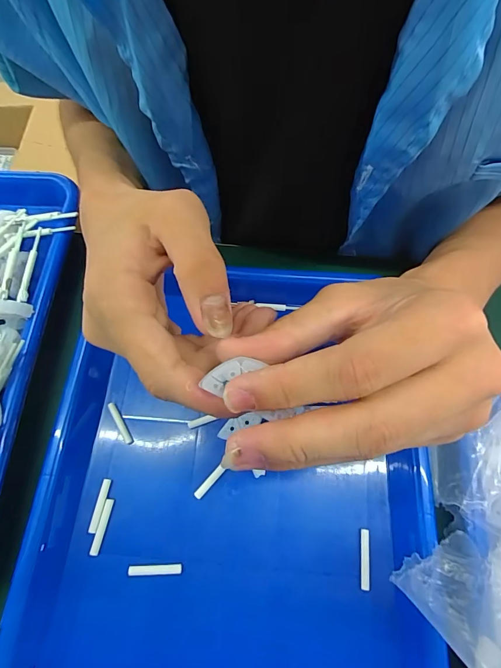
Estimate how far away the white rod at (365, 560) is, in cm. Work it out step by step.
Edges: (365, 529), (364, 591)
Real size ≈ 4.0 cm
Size in the image = √((365 - 364)² + (591 - 529)²) = 62 px
Focal length ≈ 360 px
Depth = focal length · real size / size in the image = 360 · 4.0 / 62 = 23.2 cm
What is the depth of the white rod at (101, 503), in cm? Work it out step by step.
Edges: (108, 478), (90, 534)
Real size ≈ 4.0 cm
Size in the image = √((108 - 90)² + (534 - 478)²) = 59 px
Depth = focal length · real size / size in the image = 360 · 4.0 / 59 = 24.4 cm
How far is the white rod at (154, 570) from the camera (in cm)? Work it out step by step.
Edges: (127, 571), (182, 569)
Real size ≈ 3.5 cm
Size in the image = √((182 - 127)² + (571 - 569)²) = 55 px
Depth = focal length · real size / size in the image = 360 · 3.5 / 55 = 22.9 cm
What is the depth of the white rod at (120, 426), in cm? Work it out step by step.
Edges: (109, 402), (130, 444)
Real size ≈ 3.5 cm
Size in the image = √((130 - 109)² + (444 - 402)²) = 47 px
Depth = focal length · real size / size in the image = 360 · 3.5 / 47 = 26.8 cm
